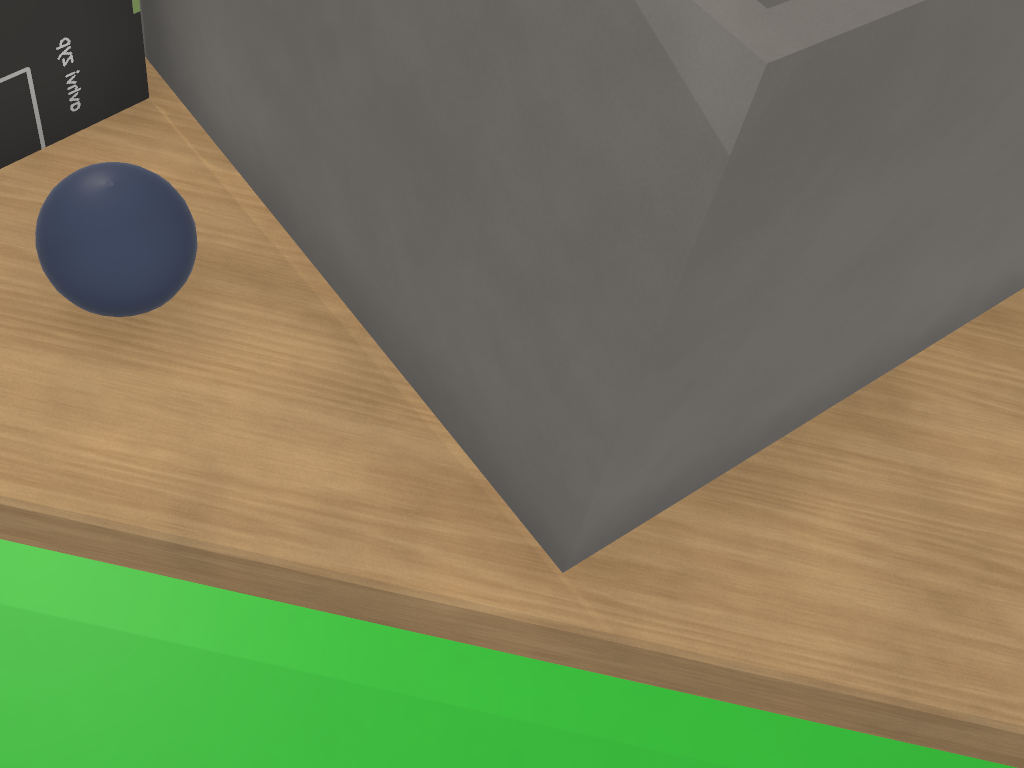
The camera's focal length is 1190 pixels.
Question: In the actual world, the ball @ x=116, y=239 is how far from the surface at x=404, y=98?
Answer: About 11.8 cm

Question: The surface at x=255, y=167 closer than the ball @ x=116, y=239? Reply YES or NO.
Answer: NO

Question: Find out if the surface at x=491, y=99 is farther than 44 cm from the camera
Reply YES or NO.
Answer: NO

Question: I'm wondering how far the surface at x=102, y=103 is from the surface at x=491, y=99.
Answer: About 24.9 cm

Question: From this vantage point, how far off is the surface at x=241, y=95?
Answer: About 47.3 cm

